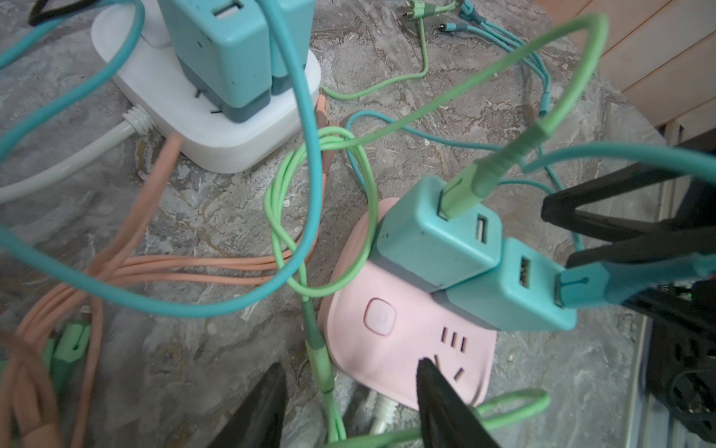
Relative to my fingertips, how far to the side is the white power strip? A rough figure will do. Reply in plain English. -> Roughly 63 millimetres to the left for the white power strip.
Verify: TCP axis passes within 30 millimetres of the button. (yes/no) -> Yes
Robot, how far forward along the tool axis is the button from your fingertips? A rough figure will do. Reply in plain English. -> 33 millimetres ahead.
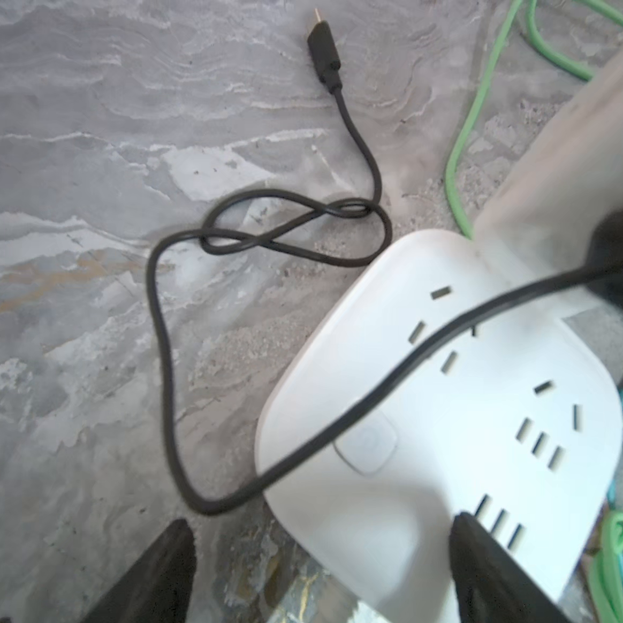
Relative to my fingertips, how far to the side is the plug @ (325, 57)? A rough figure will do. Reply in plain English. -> Roughly 4 millimetres to the right for the plug @ (325, 57).
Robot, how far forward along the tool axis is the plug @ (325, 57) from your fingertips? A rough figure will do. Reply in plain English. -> 108 millimetres ahead.
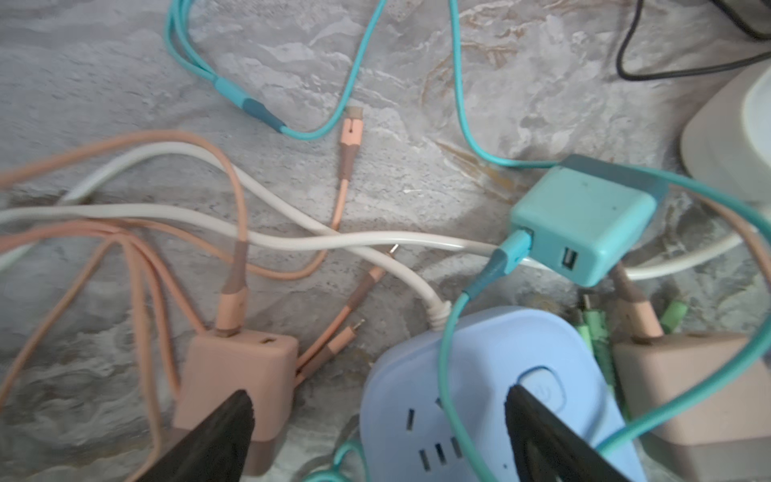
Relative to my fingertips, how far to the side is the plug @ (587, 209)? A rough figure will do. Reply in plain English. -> Roughly 85 millimetres to the right for the plug @ (587, 209).
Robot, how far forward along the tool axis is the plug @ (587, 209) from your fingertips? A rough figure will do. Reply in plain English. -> 40 millimetres ahead.
